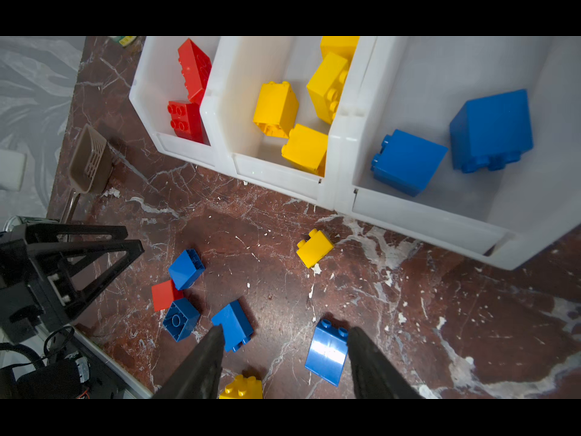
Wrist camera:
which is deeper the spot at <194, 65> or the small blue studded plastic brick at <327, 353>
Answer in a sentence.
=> Of the spot at <194, 65> and the small blue studded plastic brick at <327, 353>, the one with the larger depth is the spot at <194, 65>.
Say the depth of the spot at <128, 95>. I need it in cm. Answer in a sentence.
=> The spot at <128, 95> appears at a camera distance of 36.4 cm.
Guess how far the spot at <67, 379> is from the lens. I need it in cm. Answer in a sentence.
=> From the look of it, the spot at <67, 379> is 29.9 cm from the camera.
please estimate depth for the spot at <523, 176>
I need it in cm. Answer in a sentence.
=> The distance from the camera to the spot at <523, 176> comes out to 13.7 cm.
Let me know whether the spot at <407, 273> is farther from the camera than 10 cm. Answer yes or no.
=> Yes
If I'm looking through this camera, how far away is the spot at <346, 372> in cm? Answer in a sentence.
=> From where the picture was taken, the spot at <346, 372> is about 19.1 cm away.
